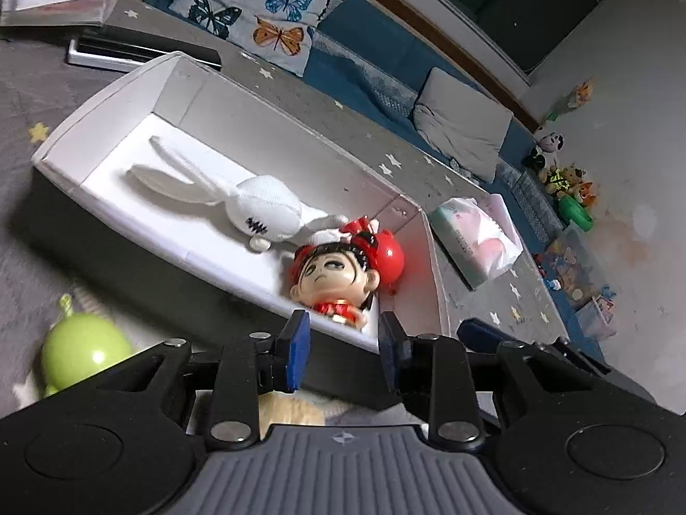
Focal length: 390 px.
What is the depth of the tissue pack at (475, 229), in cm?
51.0
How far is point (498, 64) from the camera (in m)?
2.586
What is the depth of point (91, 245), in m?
0.174
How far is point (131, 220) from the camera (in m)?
0.167
